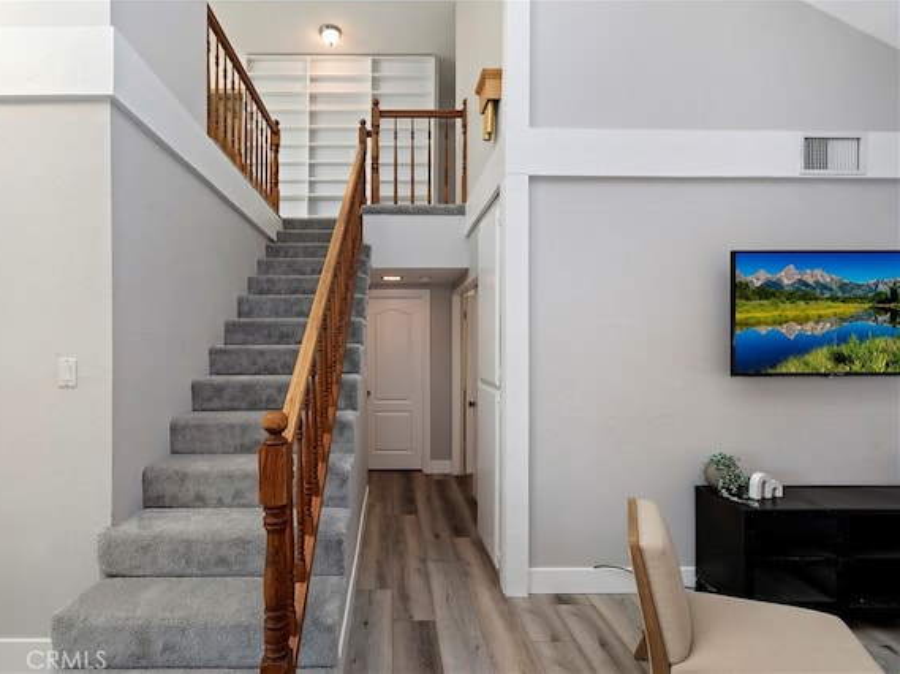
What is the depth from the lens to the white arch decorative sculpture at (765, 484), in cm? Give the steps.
Edges: (747, 486), (783, 486)
Physical size parallel to the image plane ≈ 17.8 cm
Size in the image = 783 - 747 = 36 px
Focal length ≈ 540 px
Depth = focal length · physical size / size in the image = 540 · 17.8 / 36 = 267.0 cm
